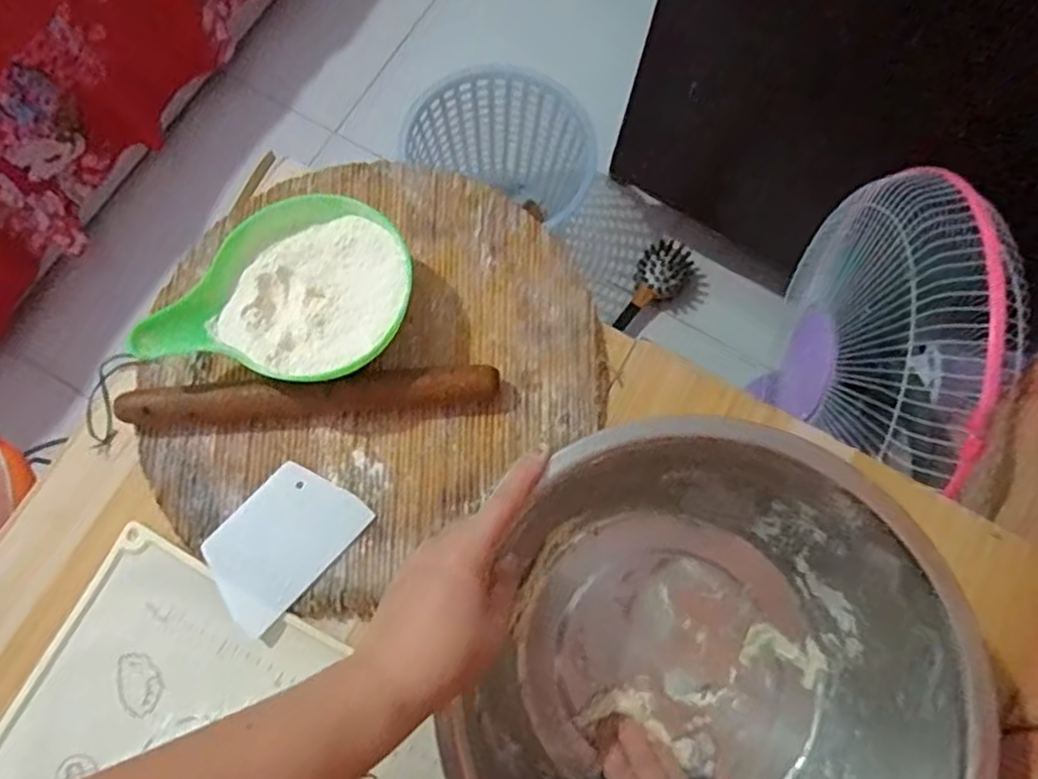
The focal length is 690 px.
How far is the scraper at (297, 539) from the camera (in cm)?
50.6
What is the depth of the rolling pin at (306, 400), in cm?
51.8
